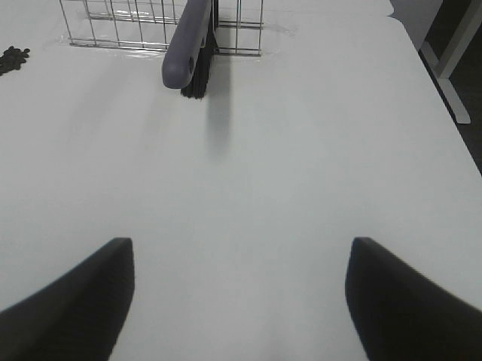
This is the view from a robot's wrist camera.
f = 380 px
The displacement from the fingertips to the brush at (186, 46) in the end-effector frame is 4.9 cm left, 5.1 cm up and 29.6 cm forward.
